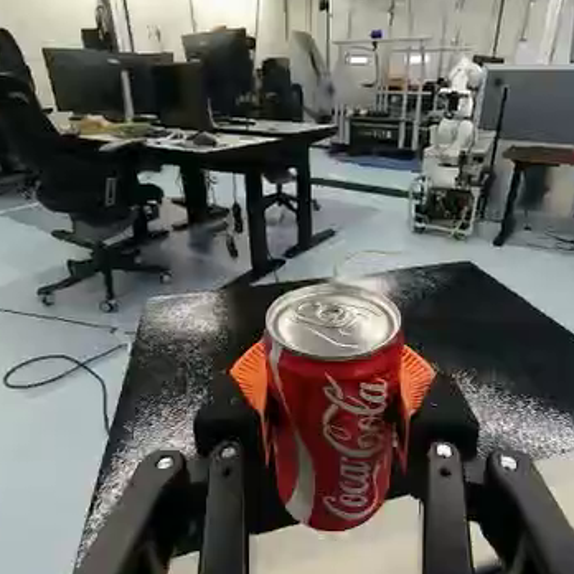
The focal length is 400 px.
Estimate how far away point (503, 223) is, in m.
3.025
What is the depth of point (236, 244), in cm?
286.2
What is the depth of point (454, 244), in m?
2.937
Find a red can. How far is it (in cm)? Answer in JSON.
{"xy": [343, 419], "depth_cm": 15.4}
